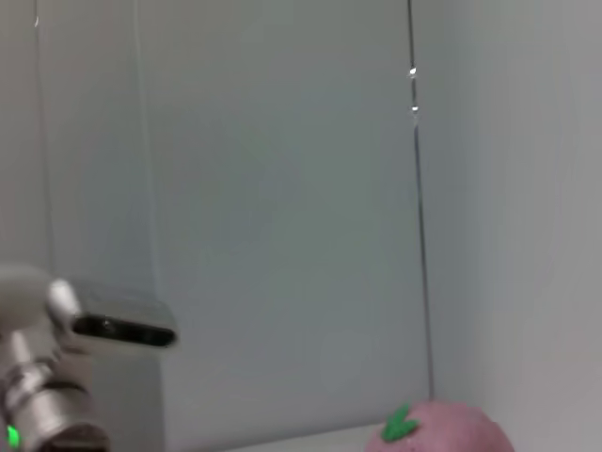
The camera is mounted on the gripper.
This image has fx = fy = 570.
[request] What distance separates point <236, 391> from the camera? Reply in plain English.
[reply] Point <236, 391> has a depth from the camera of 84.0 centimetres.
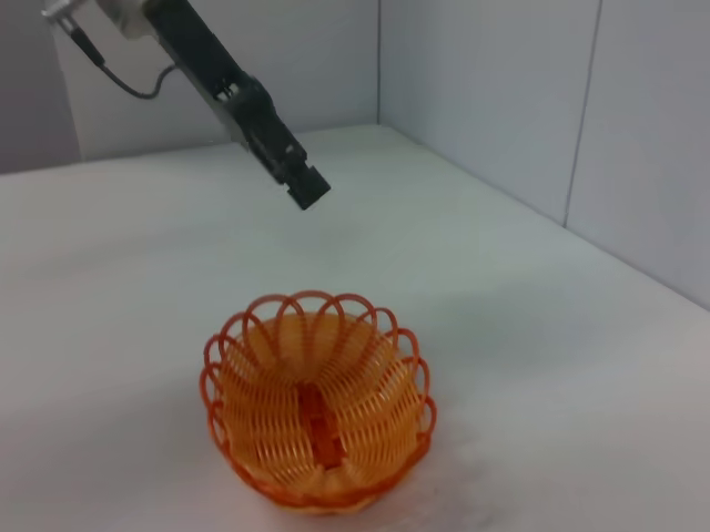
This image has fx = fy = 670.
[request] What distance separates point <351, 511> from the camera? Reply in plain English.
[reply] Point <351, 511> has a depth from the camera of 35.9 centimetres.
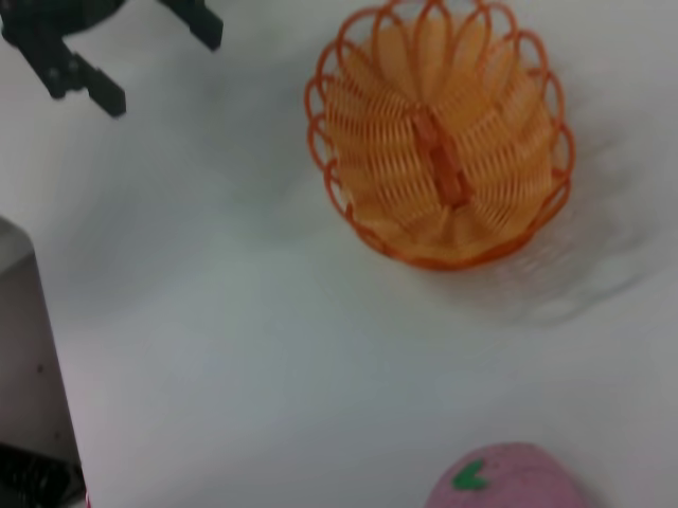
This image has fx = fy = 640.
[request] What distance separates point <654, 284> from the camera? Reply in plain English.
[reply] Point <654, 284> has a depth from the camera of 31.4 centimetres.
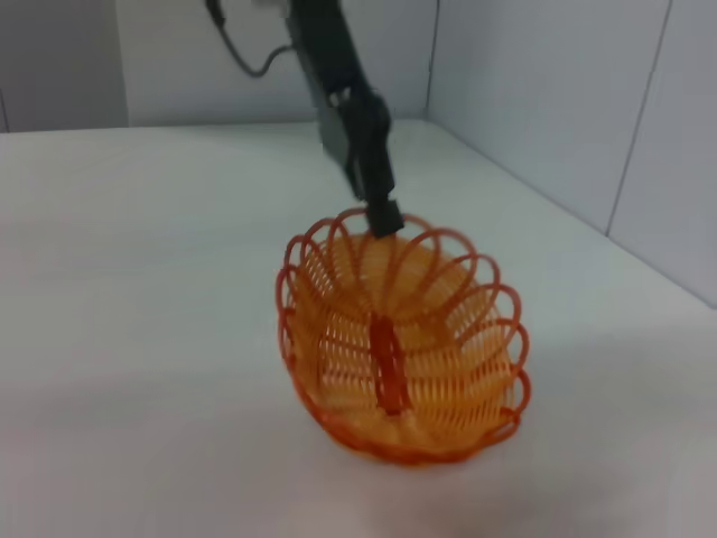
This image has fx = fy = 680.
[request] What distance separates point <625, 224> from the camera? Reply in plain English.
[reply] Point <625, 224> has a depth from the camera of 65.7 centimetres.
